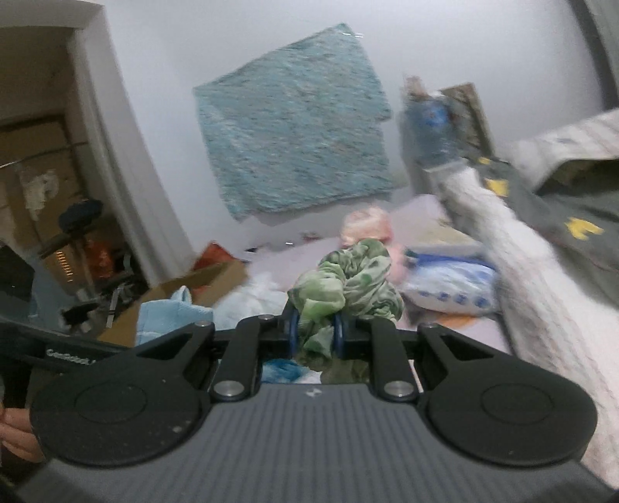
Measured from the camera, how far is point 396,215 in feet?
2.444

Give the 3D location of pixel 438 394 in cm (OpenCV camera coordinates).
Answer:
(2.7, 3.4, 5.2)

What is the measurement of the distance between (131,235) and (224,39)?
1479 millimetres

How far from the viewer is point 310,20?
1488 millimetres

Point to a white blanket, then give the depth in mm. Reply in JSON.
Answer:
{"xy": [542, 279], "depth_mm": 246}

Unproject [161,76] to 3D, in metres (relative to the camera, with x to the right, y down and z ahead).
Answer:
(-1.105, -1.163, 1.644)

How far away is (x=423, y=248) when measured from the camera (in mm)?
399

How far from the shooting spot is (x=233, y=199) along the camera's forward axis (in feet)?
6.781

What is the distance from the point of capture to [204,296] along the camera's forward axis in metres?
0.450

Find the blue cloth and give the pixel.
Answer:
(170, 313)

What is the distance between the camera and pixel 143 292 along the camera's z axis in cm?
172.2

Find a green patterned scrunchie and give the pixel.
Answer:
(348, 283)

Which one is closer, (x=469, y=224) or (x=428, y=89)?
(x=469, y=224)

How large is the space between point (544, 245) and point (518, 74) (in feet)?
5.615

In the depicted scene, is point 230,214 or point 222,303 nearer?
point 222,303

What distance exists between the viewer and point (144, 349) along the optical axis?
70 millimetres

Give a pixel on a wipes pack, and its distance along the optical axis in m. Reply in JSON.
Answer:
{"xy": [453, 286], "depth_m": 0.317}

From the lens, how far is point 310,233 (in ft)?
6.757

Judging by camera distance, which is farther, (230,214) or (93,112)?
(230,214)

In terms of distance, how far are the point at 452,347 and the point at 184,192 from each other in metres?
1.861

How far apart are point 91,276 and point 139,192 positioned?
107.4 cm
